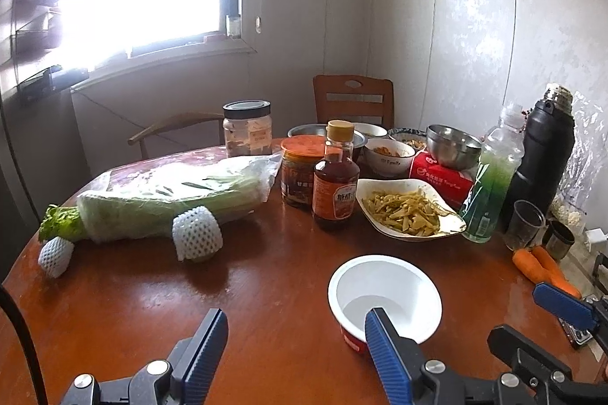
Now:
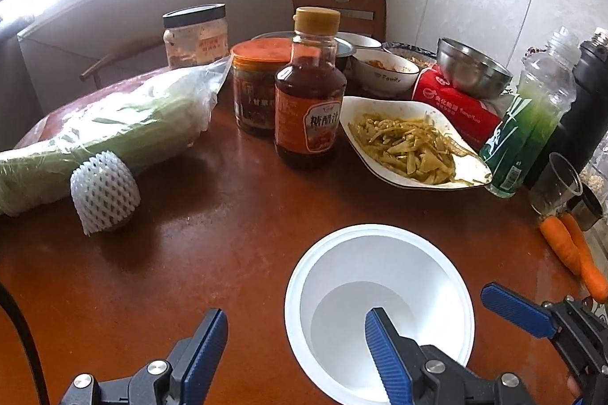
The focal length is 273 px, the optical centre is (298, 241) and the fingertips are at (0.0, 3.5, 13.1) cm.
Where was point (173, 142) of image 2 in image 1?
[244, 207]
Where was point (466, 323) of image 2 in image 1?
[439, 318]
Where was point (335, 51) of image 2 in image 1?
[352, 148]
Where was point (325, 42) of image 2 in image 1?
[346, 145]
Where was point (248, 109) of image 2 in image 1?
[293, 188]
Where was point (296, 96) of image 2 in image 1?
[328, 181]
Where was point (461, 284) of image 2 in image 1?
[437, 294]
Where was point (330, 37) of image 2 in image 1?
[349, 142]
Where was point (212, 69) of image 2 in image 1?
[271, 159]
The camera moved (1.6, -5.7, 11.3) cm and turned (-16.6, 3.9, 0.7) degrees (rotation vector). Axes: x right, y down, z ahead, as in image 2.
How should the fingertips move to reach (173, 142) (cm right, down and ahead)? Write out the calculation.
In image 1: (244, 207)
Lens distortion: too large to triangulate
Depth by eye ≈ 22.0 cm
Right of the camera ≈ -11.6 cm
Down from the camera ≈ -9.1 cm
Offset = (right, down, depth) - fingertips = (-11.6, -9.1, 22.0) - (0.0, 3.5, 13.1) = (-11.6, -12.6, 8.9) cm
Between the fingers? no
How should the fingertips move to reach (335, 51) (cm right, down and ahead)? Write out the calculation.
In image 1: (352, 148)
Lens distortion: too large to triangulate
Depth by eye ≈ 18.3 cm
Right of the camera ≈ 3.0 cm
Down from the camera ≈ -15.7 cm
Offset = (right, down, depth) - fingertips = (3.0, -15.7, 18.3) - (0.0, 3.5, 13.1) = (3.0, -19.2, 5.2) cm
Between the fingers? no
